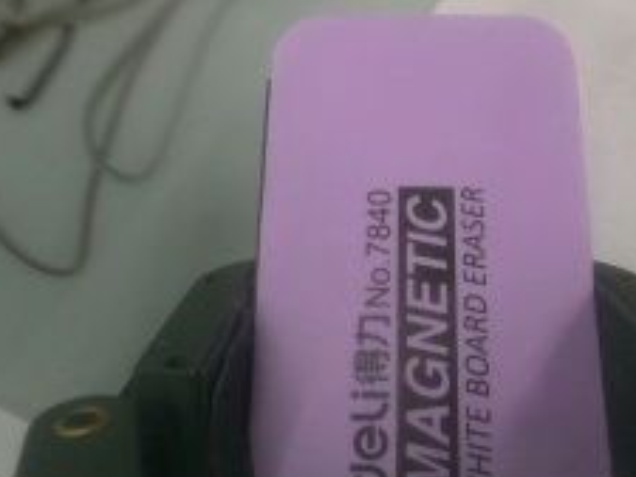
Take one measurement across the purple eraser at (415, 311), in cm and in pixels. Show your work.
Real size ≈ 4.4 cm
Endpoints: (258, 311), (592, 311)
Size in pixels = 592 - 258 = 334 px
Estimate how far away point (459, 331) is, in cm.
7.9
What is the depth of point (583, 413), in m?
0.08
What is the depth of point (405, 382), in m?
0.08
